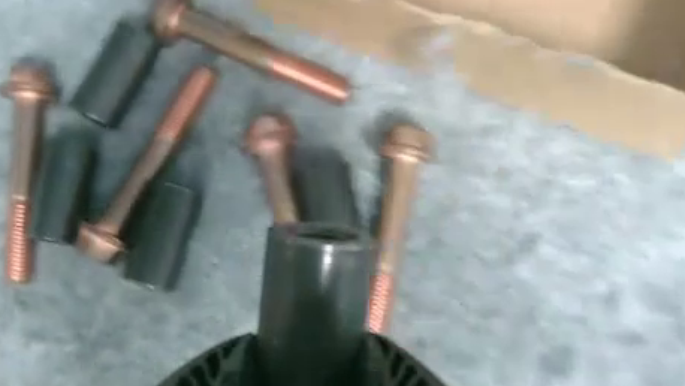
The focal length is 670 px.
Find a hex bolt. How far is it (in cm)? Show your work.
Position in the image: (177, 18)
Endpoints: (152, 9), (343, 76)
Size in the image = sqrt((343 - 152)**2 + (76 - 9)**2) = 202 px
True size ~ 6.8 cm
Depth = focal length * true size / size in the image = 670 * 6.8 / 202 = 22.6 cm
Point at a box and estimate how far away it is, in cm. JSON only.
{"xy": [609, 2], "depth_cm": 22.5}
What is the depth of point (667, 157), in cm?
21.6
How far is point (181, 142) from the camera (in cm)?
23.5
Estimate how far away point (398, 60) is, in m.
0.226
